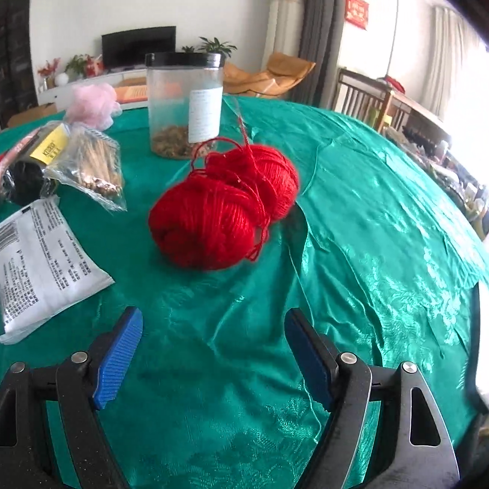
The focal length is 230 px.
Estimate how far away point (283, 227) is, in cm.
16.7
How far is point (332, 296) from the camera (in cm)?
13.0
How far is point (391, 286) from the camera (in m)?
0.137
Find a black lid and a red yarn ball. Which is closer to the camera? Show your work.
Black lid: at (154, 60), depth: about 15.5 cm
Red yarn ball: at (205, 221), depth: about 10.7 cm
Compare the depths: 10.7 < 15.5
Closer: red yarn ball
